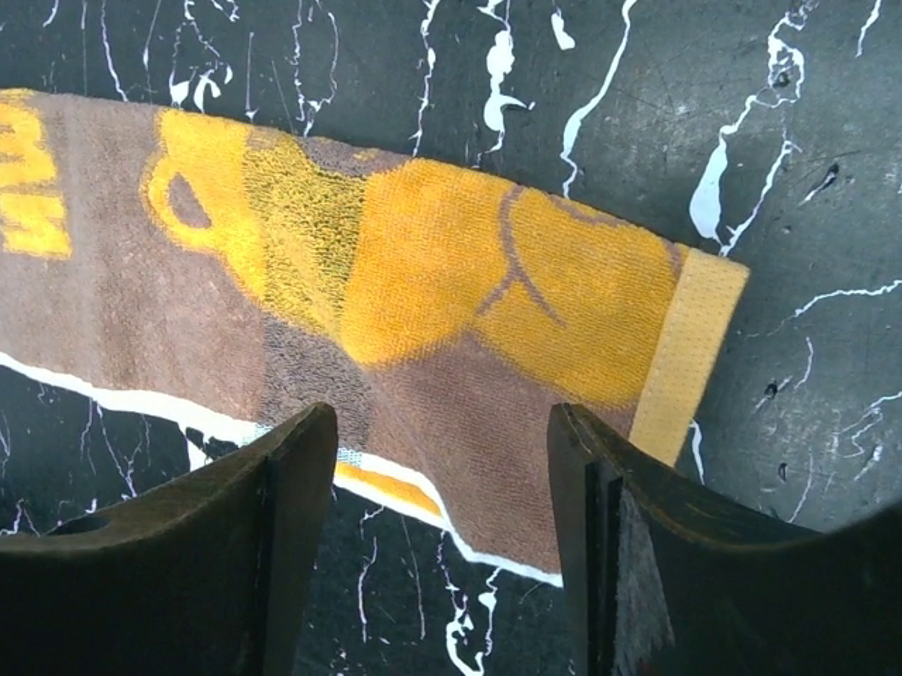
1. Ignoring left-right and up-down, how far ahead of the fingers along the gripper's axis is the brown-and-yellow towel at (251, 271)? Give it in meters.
That'd be 0.089 m.
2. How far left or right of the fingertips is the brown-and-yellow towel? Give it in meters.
Should be 0.075 m to the left.
